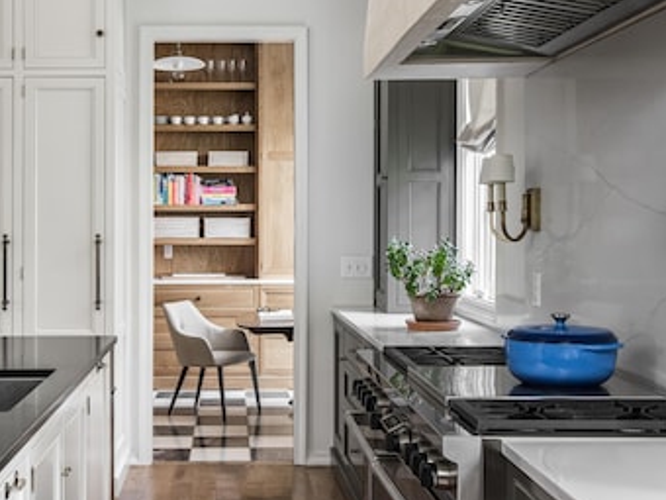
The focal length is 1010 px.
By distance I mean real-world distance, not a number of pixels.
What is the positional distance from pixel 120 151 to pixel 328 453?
1.94m

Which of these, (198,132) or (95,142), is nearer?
(95,142)

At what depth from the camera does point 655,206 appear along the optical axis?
246 centimetres

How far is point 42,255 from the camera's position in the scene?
4735 mm

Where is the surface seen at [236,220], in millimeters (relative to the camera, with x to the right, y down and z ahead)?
(-782, -237, 8068)

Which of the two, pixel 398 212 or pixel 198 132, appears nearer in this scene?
pixel 398 212

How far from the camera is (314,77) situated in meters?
5.37

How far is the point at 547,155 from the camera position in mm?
3394

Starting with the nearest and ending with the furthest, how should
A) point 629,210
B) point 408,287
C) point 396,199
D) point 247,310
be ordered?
point 629,210 → point 408,287 → point 396,199 → point 247,310

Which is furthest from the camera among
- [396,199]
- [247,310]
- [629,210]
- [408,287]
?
[247,310]

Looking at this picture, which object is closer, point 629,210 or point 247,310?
point 629,210

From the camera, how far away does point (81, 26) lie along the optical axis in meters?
4.72

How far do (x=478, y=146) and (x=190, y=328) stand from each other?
312 cm

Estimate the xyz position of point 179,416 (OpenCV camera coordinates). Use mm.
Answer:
(-1059, 1145, 6890)

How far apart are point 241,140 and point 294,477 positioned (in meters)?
3.70

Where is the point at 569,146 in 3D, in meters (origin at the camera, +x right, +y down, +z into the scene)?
(0.73, -0.32, 3.15)

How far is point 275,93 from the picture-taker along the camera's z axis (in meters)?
7.93

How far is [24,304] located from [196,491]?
1.23 m

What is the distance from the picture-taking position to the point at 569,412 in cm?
212

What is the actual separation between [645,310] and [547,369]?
0.34m

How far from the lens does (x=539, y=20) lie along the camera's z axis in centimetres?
263

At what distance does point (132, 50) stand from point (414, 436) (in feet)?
11.4

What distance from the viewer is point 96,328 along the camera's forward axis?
4.75 meters
